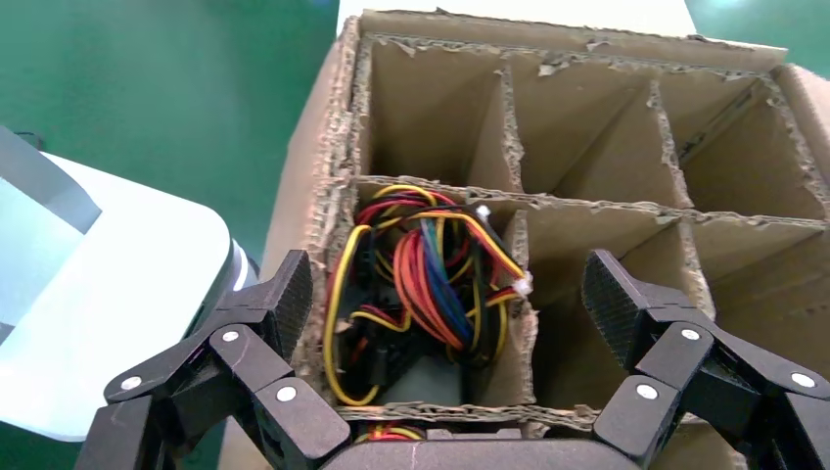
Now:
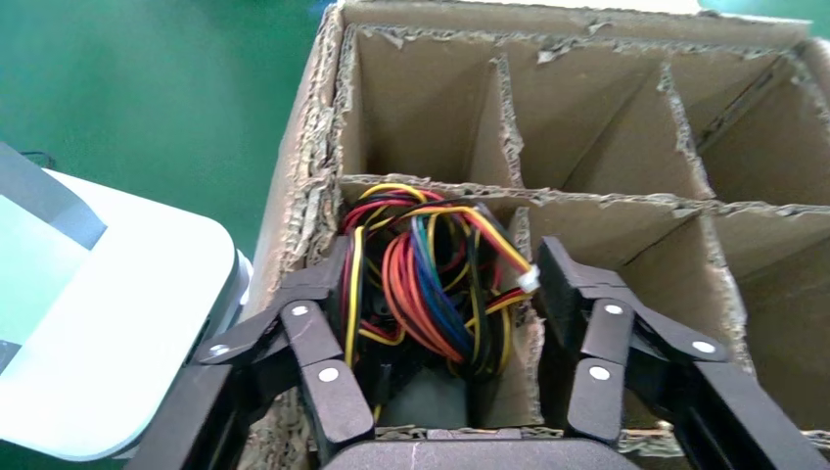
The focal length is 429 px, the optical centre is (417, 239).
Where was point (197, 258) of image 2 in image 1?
[192, 245]
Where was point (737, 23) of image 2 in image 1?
[722, 47]
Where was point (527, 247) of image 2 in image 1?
[524, 247]
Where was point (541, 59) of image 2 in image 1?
[542, 72]
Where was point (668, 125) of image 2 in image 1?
[654, 139]
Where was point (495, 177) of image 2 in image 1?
[496, 180]
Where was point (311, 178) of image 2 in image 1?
[332, 178]
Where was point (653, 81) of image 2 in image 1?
[643, 97]
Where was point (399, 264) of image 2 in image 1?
[410, 259]
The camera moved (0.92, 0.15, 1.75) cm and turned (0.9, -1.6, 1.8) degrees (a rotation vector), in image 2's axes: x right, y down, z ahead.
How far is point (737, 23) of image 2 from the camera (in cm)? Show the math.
In image 1: (722, 47)
Lens distortion: small
Without the rotation = (722, 47) rotated by (-0.9, 1.6, -1.8) degrees = (732, 41)
Shift in y = 41 - 23 = 18 px
Pixels from centre = 41 - 239 = -198 px
Depth = (focal length * move down - pixels from centre * move ahead) / shift = (429 * 0.15 - (-198) * 1.75) / 18 = (64.35 - (-346.5)) / 18 = 410.85 / 18 = 22.8 cm
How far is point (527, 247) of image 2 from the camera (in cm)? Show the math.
In image 1: (524, 247)
Lens distortion: small
Without the rotation = (524, 247) rotated by (-0.9, 1.6, -1.8) degrees = (537, 250)
Shift in x = 537 - 527 = 10 px
Pixels from centre = 537 - 417 = 120 px
Depth = (focal length * move right - pixels from centre * move ahead) / shift = (429 * 0.92 - 120 * 1.75) / 10 = (394.68 - 210) / 10 = 184.68 / 10 = 18.5 cm
